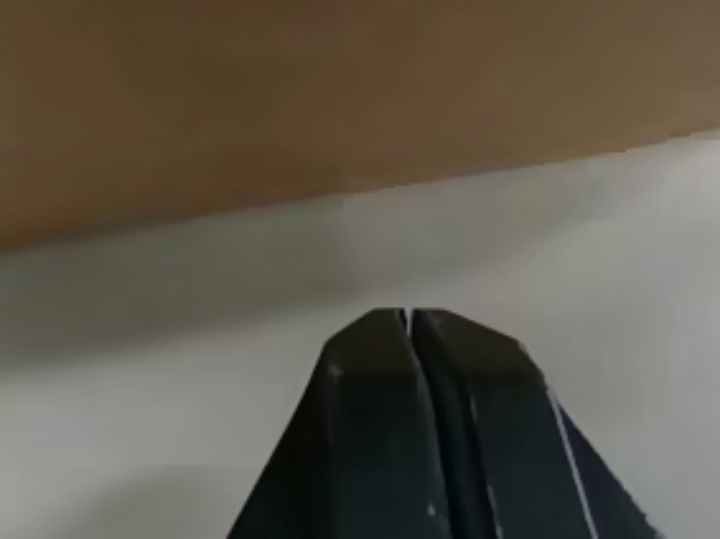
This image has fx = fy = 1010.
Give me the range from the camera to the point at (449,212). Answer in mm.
It's about 134 millimetres away.

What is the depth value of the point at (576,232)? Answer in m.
Around 0.145 metres.

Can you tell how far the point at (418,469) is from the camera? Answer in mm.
The point at (418,469) sits about 66 millimetres away.

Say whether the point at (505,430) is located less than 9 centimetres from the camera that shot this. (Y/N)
Y.

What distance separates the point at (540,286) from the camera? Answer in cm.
The camera is 13.9 centimetres from the point at (540,286).

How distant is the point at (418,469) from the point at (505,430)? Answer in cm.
Roughly 0.7 centimetres.

